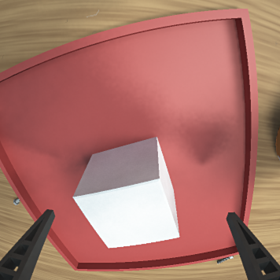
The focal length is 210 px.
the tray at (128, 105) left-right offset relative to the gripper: left by 0.009 metres
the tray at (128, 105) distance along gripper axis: 0.054 metres
